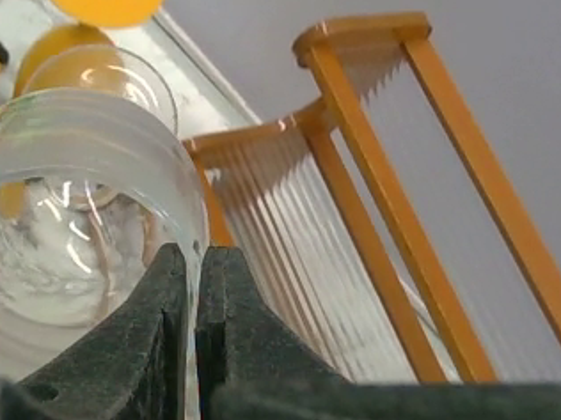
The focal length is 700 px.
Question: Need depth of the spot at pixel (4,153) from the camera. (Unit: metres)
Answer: 0.15m.

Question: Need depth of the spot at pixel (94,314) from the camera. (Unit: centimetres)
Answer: 17cm.

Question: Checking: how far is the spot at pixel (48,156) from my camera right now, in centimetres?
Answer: 15cm.

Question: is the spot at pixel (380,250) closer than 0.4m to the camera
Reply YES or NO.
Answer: NO.

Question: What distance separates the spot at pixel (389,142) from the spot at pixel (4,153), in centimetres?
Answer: 36cm.

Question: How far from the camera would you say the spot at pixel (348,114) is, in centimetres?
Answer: 42cm.

